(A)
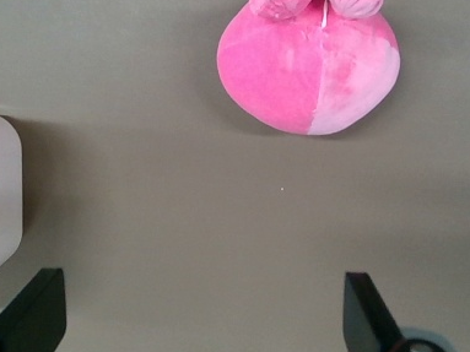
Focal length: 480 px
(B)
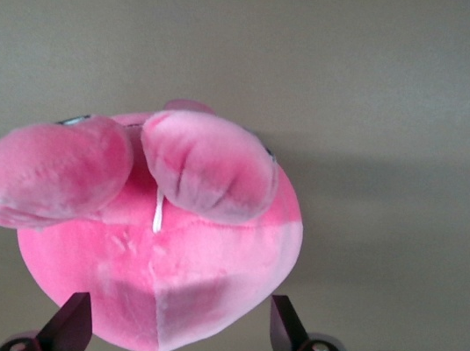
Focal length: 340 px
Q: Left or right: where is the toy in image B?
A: left
